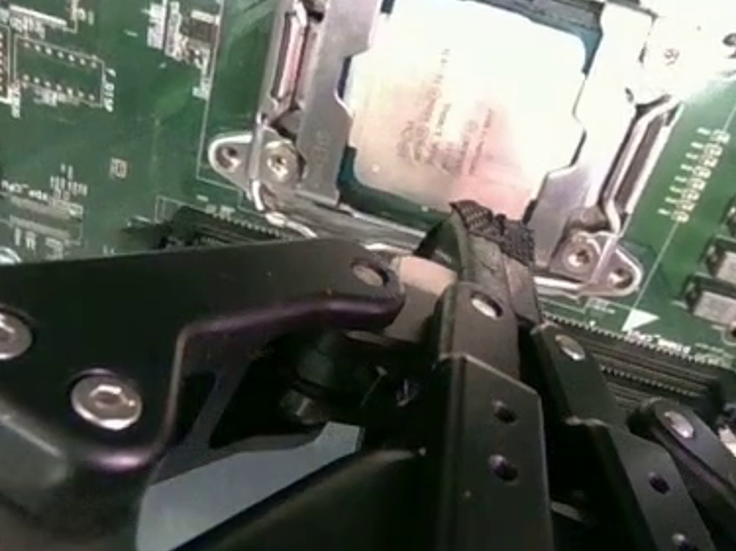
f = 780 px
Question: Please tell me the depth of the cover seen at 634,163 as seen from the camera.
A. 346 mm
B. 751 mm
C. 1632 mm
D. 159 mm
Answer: D

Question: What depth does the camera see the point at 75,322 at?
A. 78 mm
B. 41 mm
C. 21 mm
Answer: A

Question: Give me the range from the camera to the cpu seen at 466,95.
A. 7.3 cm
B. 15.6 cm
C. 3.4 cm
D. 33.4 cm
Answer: B

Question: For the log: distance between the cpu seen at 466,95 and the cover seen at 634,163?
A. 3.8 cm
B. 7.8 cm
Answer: A

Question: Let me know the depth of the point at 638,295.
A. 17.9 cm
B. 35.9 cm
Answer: A

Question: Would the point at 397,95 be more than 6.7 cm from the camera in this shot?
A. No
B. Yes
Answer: B

